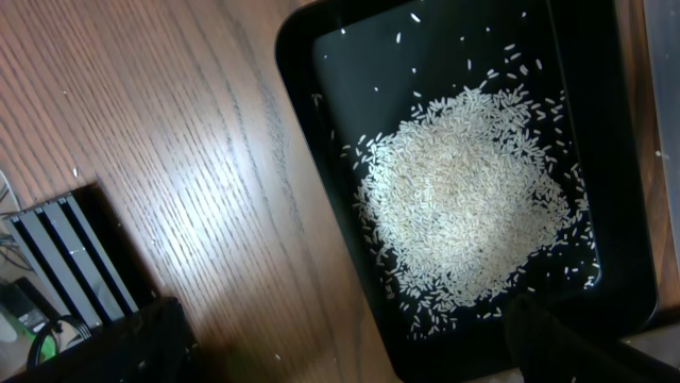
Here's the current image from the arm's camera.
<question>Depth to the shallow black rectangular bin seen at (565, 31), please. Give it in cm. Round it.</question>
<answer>22cm</answer>
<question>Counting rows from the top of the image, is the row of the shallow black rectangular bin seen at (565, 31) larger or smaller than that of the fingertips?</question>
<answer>smaller</answer>
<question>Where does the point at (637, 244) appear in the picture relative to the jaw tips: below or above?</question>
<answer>above</answer>
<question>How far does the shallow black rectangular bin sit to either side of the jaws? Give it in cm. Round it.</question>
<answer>right: 14cm</answer>
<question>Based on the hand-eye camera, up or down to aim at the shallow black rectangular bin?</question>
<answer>up</answer>
